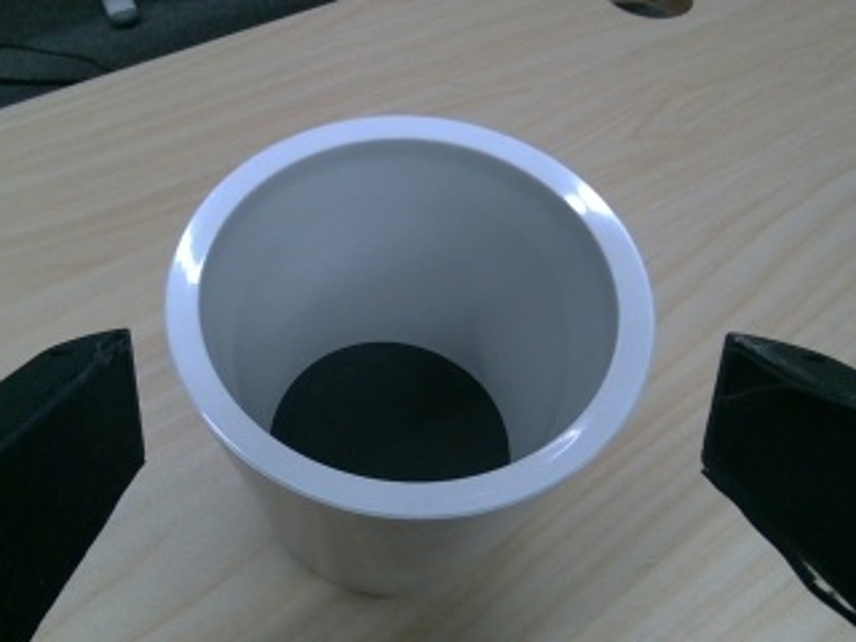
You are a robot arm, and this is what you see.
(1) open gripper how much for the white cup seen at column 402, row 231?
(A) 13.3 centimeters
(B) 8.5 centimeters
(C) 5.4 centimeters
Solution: B
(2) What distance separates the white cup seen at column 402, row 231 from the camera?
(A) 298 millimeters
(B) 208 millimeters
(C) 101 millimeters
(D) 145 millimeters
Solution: D
